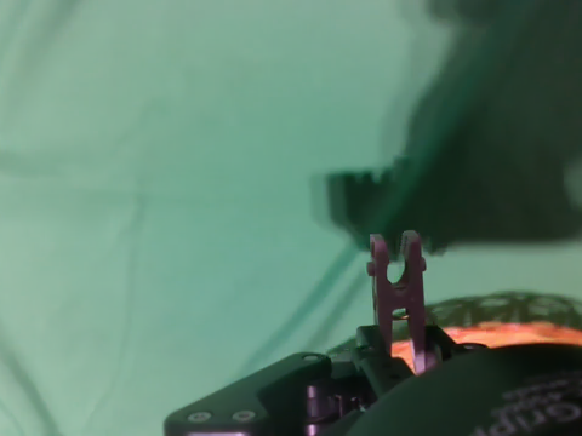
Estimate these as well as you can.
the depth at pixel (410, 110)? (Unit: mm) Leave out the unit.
303
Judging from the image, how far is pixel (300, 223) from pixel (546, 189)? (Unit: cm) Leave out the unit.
14.3
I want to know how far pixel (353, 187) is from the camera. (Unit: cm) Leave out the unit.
31.5
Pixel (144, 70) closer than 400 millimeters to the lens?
yes
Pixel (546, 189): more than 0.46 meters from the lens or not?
no
